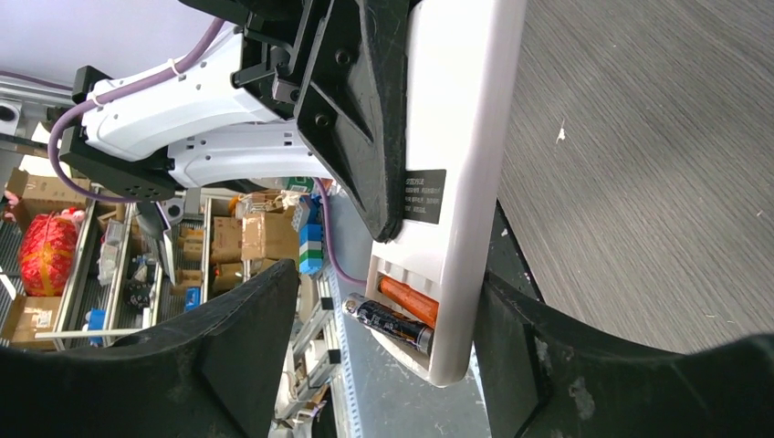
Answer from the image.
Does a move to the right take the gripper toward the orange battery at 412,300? Yes.
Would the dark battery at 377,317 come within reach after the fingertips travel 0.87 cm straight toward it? No.
